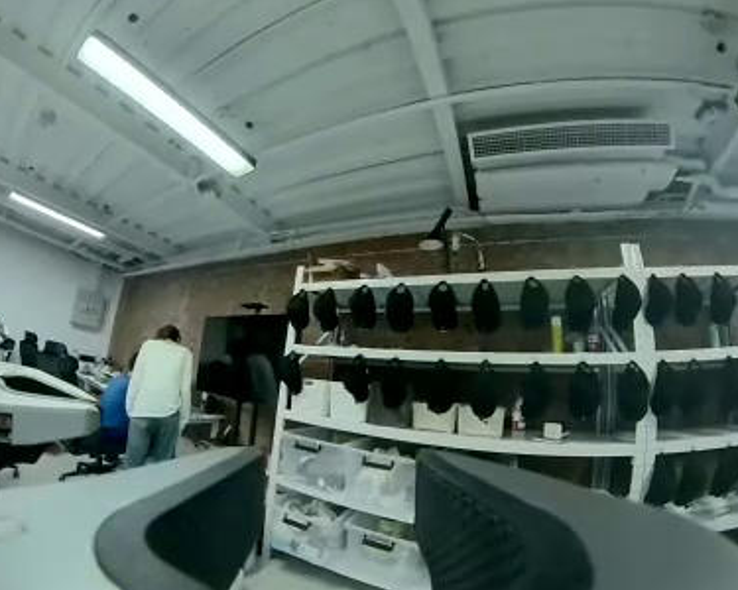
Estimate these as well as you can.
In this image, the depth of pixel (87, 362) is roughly 3.62 m.
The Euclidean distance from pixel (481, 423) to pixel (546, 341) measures 0.82 m.
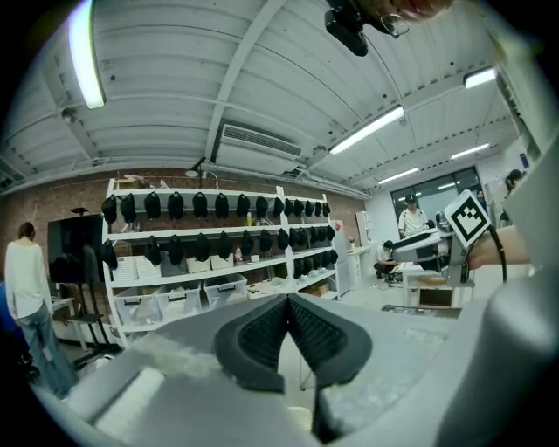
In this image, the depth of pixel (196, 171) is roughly 1.33 m.
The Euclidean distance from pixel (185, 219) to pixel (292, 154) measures 1.87 m.
